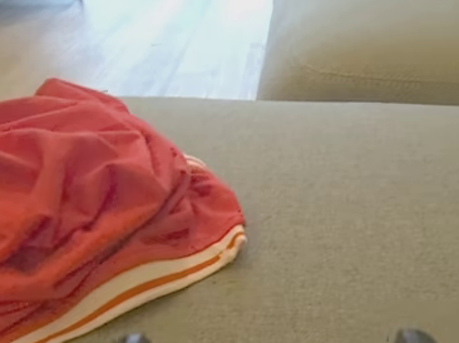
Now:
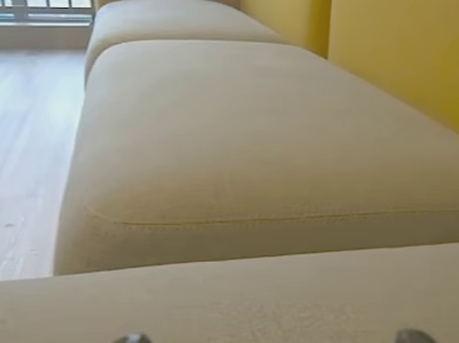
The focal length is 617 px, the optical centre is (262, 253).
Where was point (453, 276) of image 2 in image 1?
out of view
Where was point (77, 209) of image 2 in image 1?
[285, 60]
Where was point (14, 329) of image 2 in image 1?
[262, 118]
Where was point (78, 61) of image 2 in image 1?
out of view
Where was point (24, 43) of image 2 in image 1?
out of view
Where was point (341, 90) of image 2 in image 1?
out of view
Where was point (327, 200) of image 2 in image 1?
out of view
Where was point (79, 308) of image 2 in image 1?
[312, 112]
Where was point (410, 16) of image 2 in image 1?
out of view
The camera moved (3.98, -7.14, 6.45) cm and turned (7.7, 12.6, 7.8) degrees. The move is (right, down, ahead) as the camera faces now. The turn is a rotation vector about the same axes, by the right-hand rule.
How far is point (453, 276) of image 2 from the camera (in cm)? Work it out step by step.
In image 1: out of view, so can't triangulate
Estimated depth ~ 40.7 cm
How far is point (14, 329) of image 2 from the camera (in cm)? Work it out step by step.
In image 1: (262, 118)
Lens distortion: small
Without the rotation = (262, 118) rotated by (-7.7, -12.6, -7.8) degrees = (113, 211)
Parallax in y = 211 - 329 = -118 px
Pixels from centre = 211 - 253 = -42 px
Depth = (focal length * move down - pixels from centre * move ahead) / parallax = (617 * (-7.14) - (-42) * 6.45) / (-118) = (-4405.38 - (-270.9)) / (-118) = -4134.48 / (-118) = 35.0 cm
